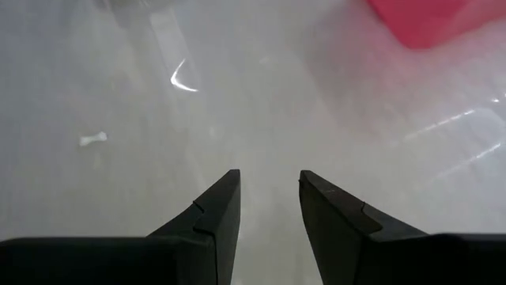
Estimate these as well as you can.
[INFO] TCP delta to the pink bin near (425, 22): 135 mm to the right / 74 mm up / 141 mm forward
